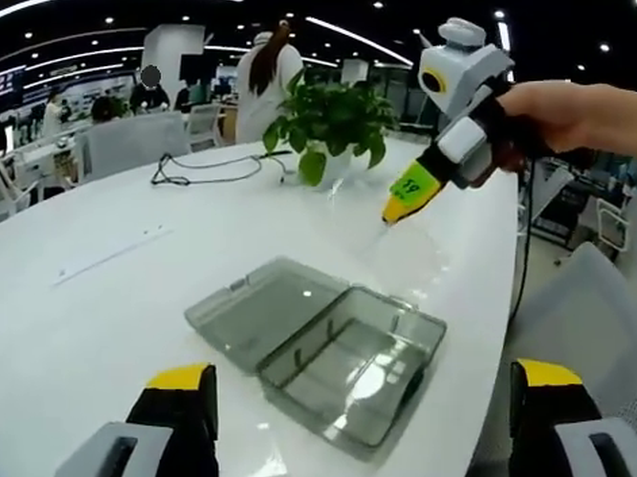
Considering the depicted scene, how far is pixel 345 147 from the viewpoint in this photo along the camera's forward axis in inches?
27.32

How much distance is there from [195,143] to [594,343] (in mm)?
3027

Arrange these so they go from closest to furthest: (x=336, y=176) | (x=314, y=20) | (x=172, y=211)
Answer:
(x=172, y=211) < (x=336, y=176) < (x=314, y=20)

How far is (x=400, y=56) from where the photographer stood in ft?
15.59

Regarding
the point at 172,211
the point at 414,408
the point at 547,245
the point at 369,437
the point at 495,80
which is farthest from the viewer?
the point at 547,245

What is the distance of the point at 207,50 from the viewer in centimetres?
464.2

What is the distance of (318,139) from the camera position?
667 mm

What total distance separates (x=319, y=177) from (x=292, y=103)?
221mm

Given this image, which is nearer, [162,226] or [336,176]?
[162,226]

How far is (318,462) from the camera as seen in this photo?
0.18 m

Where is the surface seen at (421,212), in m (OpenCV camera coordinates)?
(0.245, -0.063, 0.651)

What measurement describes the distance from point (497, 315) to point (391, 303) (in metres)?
0.18

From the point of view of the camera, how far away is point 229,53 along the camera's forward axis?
4728 millimetres

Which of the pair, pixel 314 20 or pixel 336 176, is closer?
pixel 336 176

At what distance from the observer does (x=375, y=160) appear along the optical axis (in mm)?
715

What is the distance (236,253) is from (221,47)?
6059 millimetres

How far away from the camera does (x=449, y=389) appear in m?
0.24

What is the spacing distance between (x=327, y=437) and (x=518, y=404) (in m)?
0.18

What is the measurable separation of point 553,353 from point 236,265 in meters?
0.43

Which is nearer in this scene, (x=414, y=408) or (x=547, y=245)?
(x=414, y=408)

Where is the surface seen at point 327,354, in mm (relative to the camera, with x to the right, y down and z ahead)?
(7, 122, 282)

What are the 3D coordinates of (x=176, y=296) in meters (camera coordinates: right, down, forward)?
(-0.192, 0.076, 0.343)

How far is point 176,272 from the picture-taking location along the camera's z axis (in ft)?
1.27
